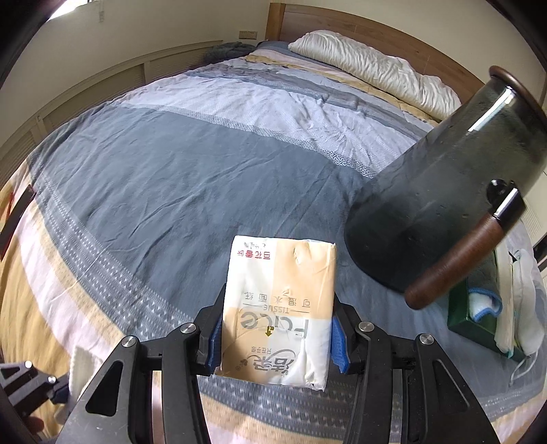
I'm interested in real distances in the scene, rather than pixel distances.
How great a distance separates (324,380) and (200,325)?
0.197 ft

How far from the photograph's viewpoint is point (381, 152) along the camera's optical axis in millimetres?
342

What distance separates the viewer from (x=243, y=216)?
19.2 cm

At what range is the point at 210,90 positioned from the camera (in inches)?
16.67

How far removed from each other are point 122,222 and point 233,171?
0.133 meters

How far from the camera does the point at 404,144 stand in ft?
1.403

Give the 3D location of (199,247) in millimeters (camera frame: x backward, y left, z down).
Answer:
(-172, 64, 13)

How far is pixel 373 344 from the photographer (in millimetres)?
65

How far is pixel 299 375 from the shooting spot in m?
0.079

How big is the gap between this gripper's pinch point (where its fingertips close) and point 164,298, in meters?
0.093

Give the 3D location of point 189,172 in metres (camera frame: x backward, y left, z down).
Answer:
(-0.219, 0.097, -0.067)

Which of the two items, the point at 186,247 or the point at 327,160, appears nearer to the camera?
the point at 186,247

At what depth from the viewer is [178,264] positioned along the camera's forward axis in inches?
6.40

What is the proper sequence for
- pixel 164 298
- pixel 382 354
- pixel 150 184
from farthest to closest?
1. pixel 150 184
2. pixel 164 298
3. pixel 382 354

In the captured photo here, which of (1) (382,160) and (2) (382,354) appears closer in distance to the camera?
(2) (382,354)

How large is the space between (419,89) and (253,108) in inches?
38.33

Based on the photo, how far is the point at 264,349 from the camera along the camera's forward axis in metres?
0.084

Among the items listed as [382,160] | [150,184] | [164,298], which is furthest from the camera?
[382,160]

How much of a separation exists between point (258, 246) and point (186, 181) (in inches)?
6.00

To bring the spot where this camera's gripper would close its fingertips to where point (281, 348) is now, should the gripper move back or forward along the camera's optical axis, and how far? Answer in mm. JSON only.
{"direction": "back", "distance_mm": 45}

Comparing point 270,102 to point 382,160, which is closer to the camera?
point 382,160

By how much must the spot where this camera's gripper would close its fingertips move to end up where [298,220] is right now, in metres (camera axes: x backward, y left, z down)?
(-0.070, -0.020, -0.048)

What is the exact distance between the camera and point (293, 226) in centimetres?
19.4

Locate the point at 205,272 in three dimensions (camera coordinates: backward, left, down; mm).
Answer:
(-162, 56, 32)

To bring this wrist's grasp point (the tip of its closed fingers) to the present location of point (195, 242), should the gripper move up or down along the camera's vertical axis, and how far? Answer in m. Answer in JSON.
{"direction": "up", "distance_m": 0.028}

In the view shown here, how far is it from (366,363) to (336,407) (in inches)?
3.65

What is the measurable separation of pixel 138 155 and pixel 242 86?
0.396 meters
